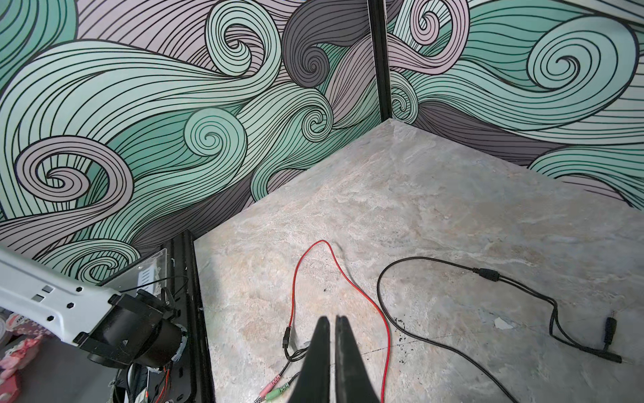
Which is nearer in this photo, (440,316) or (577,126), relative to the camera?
(440,316)

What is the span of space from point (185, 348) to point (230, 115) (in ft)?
1.581

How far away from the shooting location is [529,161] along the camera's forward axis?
1.648ft

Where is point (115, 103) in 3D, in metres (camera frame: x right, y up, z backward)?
(-0.439, 0.181, -0.461)

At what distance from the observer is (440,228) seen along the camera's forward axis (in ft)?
1.473

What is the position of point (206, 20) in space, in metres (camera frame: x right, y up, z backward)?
(-0.262, 0.348, -0.474)

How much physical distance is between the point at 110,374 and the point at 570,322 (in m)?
0.746

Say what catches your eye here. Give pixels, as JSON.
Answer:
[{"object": "red cable", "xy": [293, 281]}]

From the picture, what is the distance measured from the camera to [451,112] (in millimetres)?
612

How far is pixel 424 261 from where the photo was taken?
1.346ft

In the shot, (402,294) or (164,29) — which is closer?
(402,294)

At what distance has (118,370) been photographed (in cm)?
41.2

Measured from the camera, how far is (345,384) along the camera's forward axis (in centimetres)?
6.1

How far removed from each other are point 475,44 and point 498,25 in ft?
0.167

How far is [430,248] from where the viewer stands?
425mm

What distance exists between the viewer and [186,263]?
0.561 metres

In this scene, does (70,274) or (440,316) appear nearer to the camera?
(440,316)
